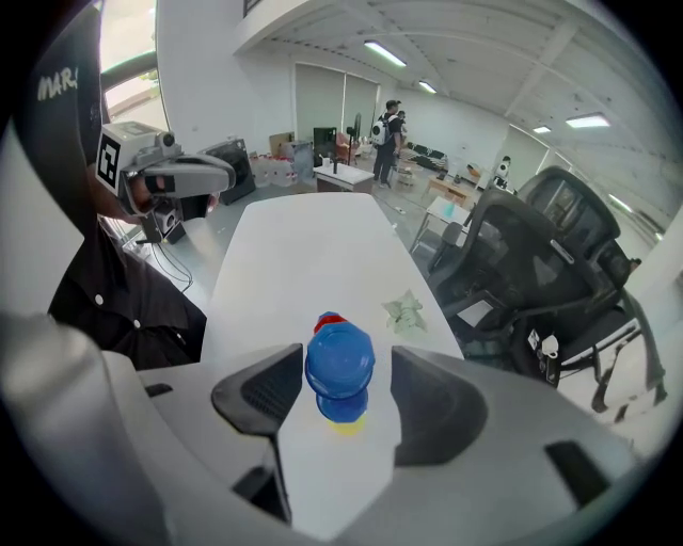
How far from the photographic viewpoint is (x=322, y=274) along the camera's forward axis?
443 millimetres

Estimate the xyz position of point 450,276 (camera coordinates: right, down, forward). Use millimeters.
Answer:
(486, 37, 668)

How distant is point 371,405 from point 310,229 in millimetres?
539

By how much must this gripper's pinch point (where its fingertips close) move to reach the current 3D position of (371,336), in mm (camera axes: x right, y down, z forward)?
(65, 99, 235)

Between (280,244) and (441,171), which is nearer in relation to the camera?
(280,244)

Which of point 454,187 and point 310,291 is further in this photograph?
point 454,187

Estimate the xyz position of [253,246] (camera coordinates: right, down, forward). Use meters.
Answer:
(-0.312, -0.074, 0.495)

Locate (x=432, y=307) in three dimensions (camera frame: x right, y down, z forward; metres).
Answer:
(0.233, 0.105, 0.395)

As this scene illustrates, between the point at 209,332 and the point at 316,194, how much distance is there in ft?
2.29

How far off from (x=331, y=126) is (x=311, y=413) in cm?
532.3

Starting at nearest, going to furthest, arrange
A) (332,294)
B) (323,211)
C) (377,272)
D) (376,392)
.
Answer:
(376,392), (332,294), (377,272), (323,211)

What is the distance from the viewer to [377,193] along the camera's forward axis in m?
3.00

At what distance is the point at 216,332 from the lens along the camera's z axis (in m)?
0.31

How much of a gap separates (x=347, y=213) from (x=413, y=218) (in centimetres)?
227.6

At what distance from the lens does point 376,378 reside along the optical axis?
28.5 cm

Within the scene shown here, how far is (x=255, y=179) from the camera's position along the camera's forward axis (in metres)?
2.44

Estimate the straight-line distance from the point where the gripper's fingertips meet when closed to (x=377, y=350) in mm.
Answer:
260

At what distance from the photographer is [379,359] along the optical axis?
0.31 m

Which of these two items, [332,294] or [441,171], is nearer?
[332,294]

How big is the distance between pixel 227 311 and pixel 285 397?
0.39m

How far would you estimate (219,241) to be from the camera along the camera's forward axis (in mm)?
1670

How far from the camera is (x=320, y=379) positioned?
0.09 metres

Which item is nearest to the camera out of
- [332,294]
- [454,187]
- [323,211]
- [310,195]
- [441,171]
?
[332,294]

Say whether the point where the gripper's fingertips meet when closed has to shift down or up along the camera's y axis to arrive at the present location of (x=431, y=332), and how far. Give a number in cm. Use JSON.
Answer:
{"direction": "down", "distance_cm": 10.3}

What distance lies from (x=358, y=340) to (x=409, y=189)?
3991 millimetres

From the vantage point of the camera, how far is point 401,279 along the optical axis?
0.45 metres

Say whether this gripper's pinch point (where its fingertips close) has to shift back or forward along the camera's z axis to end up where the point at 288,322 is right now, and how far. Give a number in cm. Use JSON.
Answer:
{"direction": "forward", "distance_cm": 24.3}
